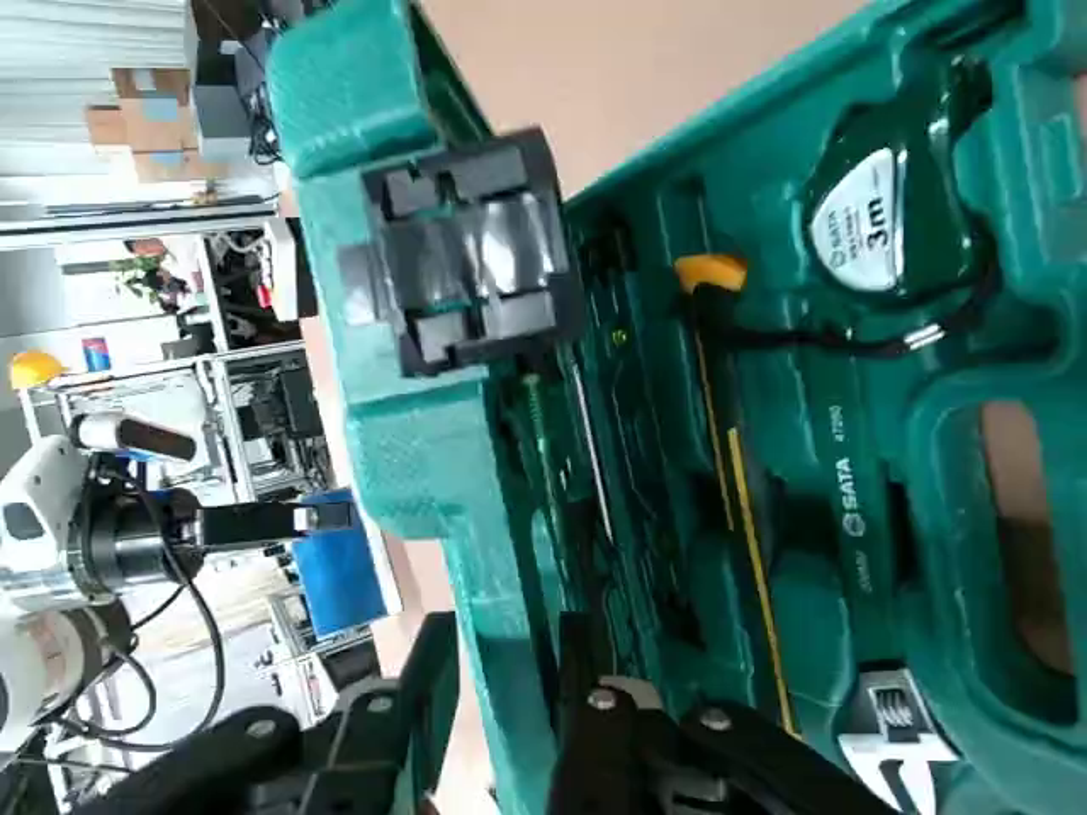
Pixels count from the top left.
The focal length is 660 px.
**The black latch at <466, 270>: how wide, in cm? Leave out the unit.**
4.3

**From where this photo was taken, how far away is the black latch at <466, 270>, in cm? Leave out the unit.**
12.3

